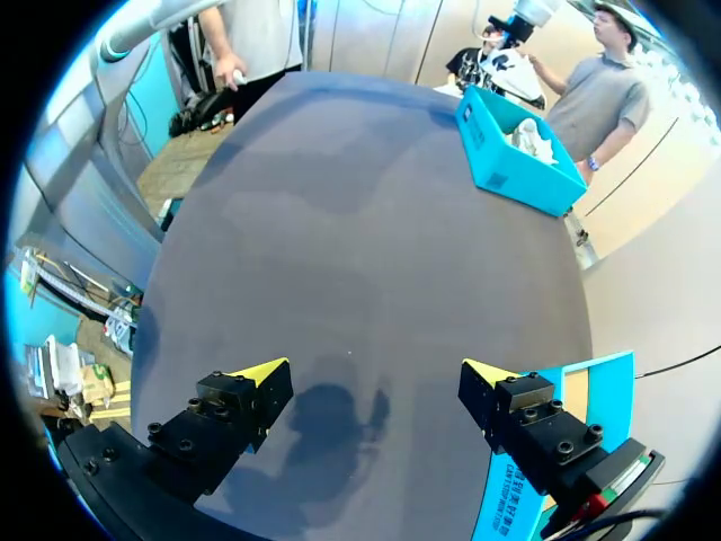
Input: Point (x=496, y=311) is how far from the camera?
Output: Around 377 millimeters.
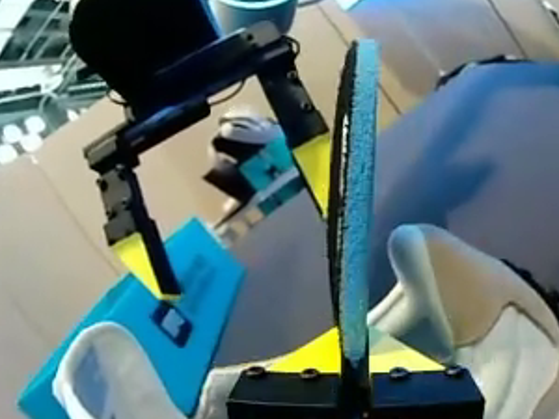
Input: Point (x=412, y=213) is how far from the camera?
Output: Around 431 millimeters.
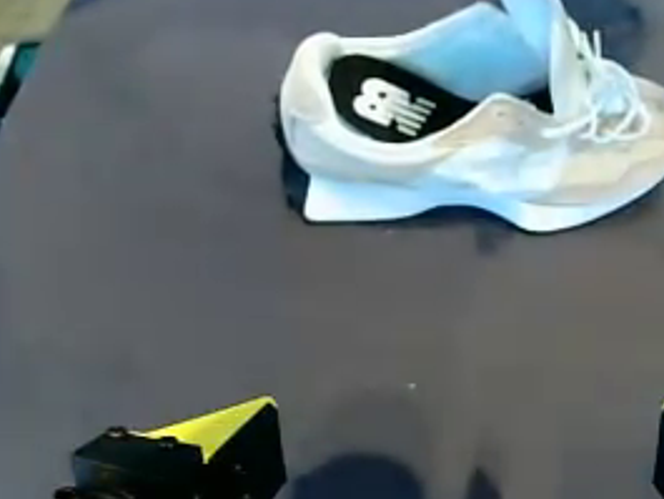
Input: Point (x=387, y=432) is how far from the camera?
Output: Around 313 millimeters.
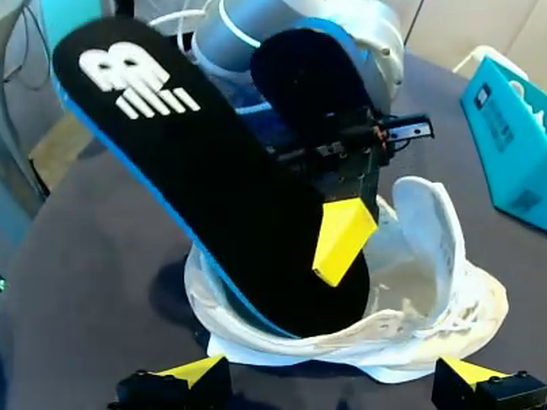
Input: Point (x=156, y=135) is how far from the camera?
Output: Around 91 millimeters.
